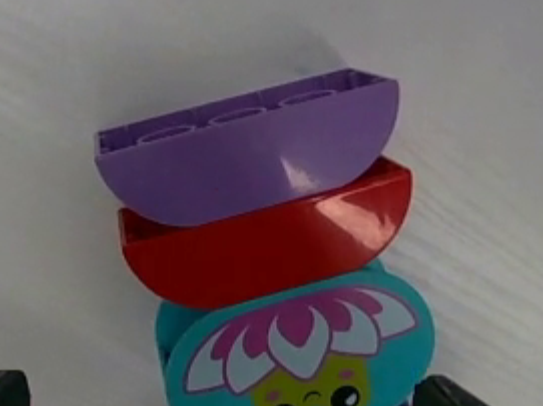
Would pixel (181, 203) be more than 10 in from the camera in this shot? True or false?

false

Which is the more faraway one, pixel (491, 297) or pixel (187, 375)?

pixel (491, 297)

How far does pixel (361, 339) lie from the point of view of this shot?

6.9 in

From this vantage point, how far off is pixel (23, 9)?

6.8 in

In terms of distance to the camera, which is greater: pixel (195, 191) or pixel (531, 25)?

pixel (531, 25)

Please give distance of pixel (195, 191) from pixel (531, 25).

3.8 in

